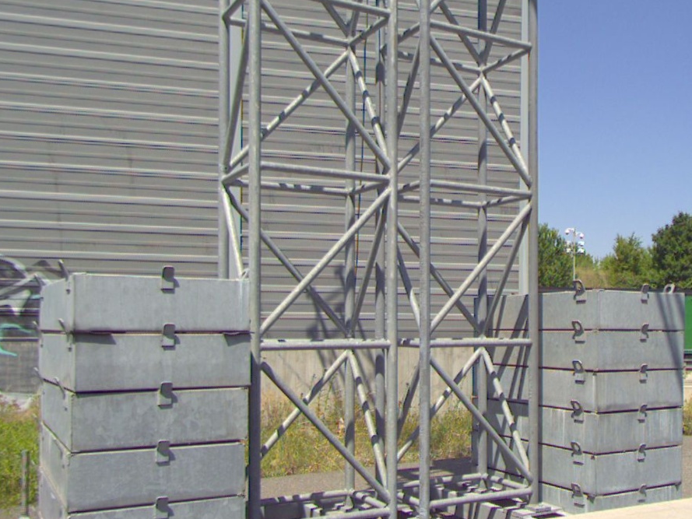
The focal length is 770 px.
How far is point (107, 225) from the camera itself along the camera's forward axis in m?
9.63

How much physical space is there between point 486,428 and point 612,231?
61.7 m

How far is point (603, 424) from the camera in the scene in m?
4.48

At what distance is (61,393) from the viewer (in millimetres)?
3193

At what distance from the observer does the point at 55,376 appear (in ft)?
10.8

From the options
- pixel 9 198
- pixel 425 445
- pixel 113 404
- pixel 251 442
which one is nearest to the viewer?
pixel 113 404

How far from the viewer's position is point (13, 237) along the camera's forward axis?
940cm

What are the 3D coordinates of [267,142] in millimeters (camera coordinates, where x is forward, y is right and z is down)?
(10011, -973, -1416)

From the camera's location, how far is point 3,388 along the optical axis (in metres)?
9.30

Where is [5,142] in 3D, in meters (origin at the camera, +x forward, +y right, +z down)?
(9.47, -3.95, -1.30)

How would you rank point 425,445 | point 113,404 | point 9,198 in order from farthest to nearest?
point 9,198, point 425,445, point 113,404

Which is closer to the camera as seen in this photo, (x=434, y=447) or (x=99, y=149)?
(x=434, y=447)

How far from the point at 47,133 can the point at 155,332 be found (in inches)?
273

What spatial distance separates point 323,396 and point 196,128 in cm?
359

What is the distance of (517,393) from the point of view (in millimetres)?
4996

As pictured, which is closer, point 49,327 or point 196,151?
point 49,327

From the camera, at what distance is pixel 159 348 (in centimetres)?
338

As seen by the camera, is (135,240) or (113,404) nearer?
(113,404)

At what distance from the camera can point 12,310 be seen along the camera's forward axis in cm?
939

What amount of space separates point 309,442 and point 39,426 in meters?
4.74

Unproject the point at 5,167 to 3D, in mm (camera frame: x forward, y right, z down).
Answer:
(9407, -3938, -1008)

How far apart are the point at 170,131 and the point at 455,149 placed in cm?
369

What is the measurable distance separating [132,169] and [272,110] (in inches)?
217
